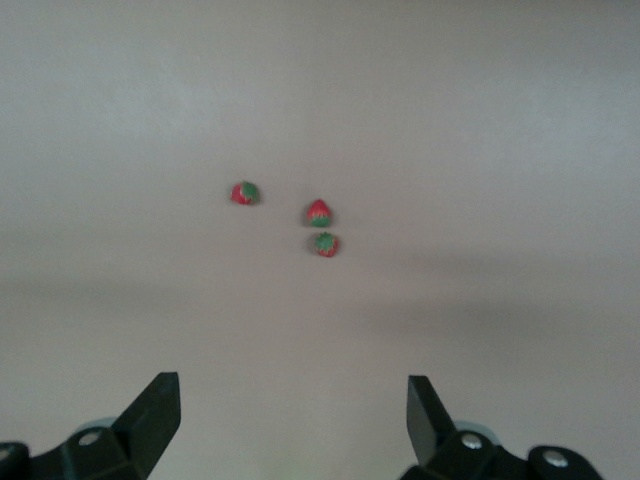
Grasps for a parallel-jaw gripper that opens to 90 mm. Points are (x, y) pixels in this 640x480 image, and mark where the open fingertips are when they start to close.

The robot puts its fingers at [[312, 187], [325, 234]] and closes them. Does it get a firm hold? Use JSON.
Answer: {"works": false, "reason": "blocked"}

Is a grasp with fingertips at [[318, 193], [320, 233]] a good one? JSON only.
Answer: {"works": false, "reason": "blocked"}

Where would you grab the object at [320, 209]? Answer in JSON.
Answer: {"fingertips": [[301, 212], [337, 212]]}

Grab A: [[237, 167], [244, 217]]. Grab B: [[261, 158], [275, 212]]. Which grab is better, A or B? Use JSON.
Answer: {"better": "A", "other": "misses"}

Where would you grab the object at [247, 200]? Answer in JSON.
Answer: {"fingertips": [[242, 174], [245, 210]]}

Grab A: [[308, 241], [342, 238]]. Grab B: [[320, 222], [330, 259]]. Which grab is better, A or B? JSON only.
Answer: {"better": "A", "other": "blocked"}

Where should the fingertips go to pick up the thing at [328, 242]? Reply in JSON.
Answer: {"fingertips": [[308, 242], [342, 243]]}

